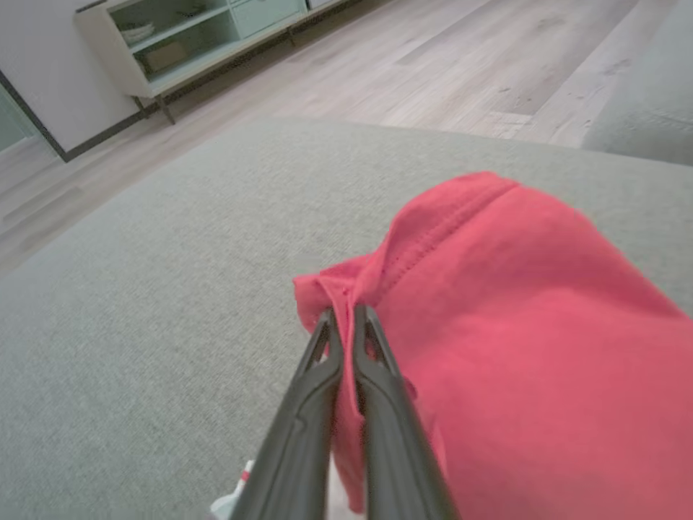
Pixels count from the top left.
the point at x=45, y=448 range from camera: 19.2 centimetres
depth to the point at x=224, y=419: 16.8 centimetres
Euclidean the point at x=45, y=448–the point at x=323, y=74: 199.3 centimetres
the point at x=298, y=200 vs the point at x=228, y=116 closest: the point at x=298, y=200
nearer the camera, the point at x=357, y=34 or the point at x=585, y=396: the point at x=585, y=396
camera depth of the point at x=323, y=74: 188.0 centimetres
